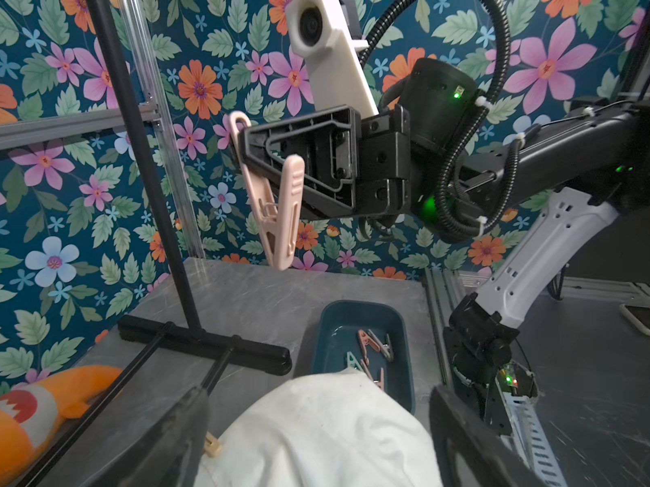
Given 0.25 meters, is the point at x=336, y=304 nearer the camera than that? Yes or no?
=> no
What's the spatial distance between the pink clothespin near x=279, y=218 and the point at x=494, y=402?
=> roughly 0.507 meters
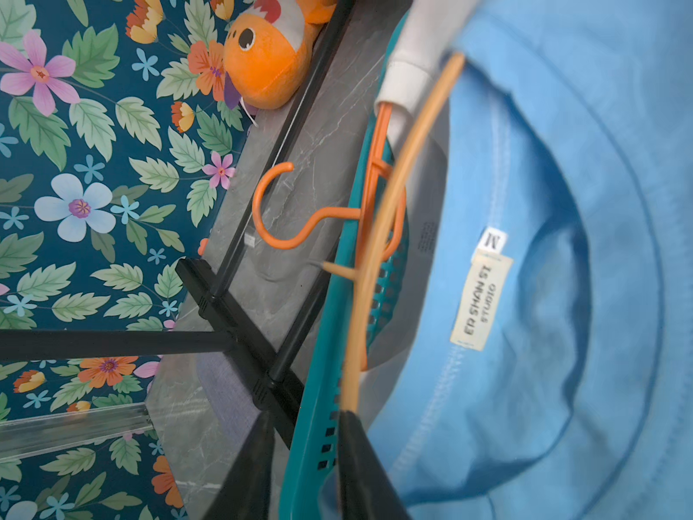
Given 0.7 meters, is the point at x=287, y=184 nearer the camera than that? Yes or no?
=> yes
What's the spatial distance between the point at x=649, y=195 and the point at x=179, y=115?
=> roughly 0.478 meters
